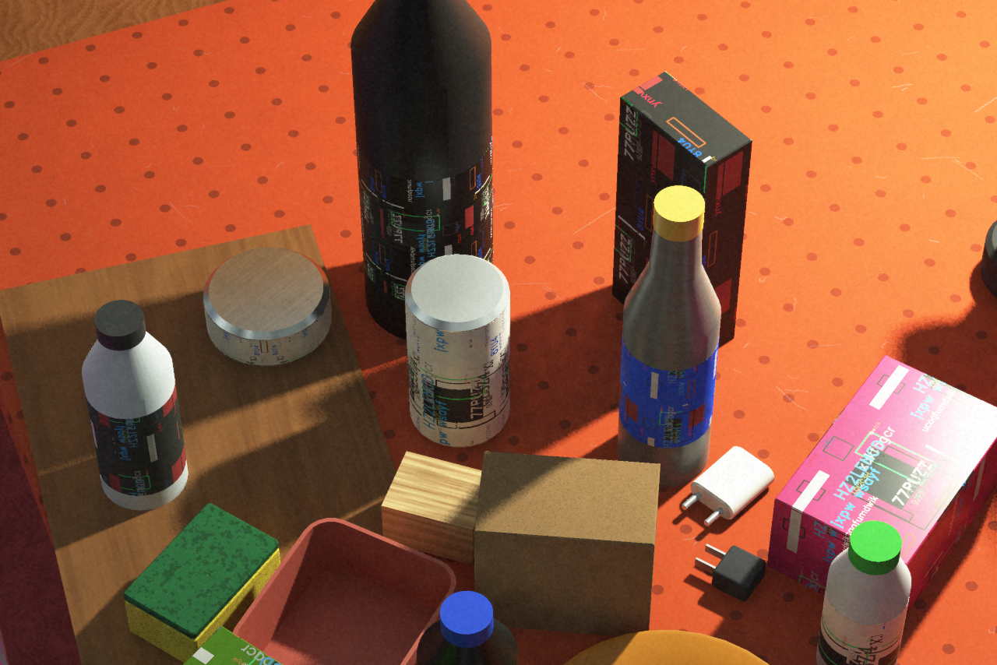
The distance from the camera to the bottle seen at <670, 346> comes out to 164 cm.
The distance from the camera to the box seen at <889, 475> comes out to 166 cm.
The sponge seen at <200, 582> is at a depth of 164 cm.
